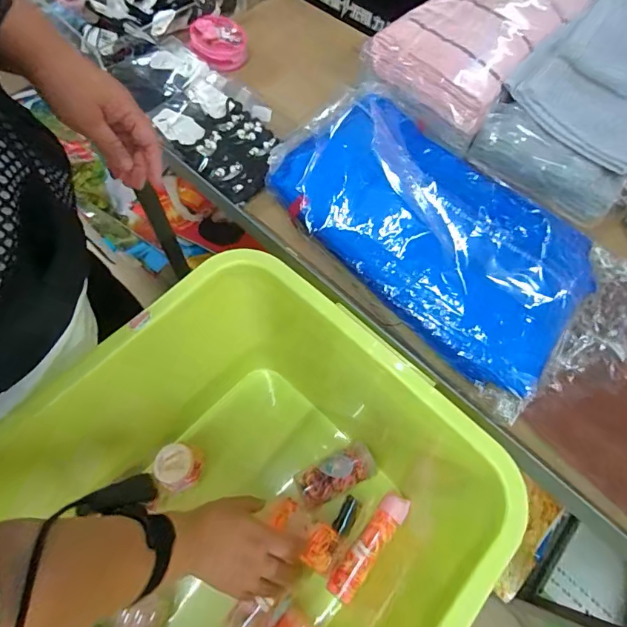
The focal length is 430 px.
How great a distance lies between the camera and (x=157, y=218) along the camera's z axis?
761 millimetres

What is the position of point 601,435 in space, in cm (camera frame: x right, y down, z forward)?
(27.5, 11.6, 41.4)

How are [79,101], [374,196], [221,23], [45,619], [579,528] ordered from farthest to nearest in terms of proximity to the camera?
[579,528], [221,23], [374,196], [79,101], [45,619]

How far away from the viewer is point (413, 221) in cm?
44.7

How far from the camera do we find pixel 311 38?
2.319 feet

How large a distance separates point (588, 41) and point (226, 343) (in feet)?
2.038

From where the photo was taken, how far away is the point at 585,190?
1.552 feet

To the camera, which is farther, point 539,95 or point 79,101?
point 539,95

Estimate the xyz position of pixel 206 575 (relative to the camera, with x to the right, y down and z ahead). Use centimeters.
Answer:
(-11.5, 27.9, 47.0)

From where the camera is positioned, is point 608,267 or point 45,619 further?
point 608,267

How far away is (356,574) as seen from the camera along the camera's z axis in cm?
56.8

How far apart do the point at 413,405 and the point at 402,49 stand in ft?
1.400

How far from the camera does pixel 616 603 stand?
817mm

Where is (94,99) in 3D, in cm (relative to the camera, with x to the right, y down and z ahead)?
(-19.5, -19.1, 37.1)

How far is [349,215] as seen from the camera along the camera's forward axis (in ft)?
1.498

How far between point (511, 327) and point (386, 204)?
17.7 cm

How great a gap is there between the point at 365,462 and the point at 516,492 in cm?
28.4

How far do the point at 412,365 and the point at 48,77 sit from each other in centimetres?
42.1

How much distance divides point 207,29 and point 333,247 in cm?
44.5

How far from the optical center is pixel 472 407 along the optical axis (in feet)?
1.395

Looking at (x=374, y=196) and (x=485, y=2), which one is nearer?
(x=374, y=196)

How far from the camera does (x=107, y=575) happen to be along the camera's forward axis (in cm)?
36.1

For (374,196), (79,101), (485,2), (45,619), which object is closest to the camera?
(45,619)
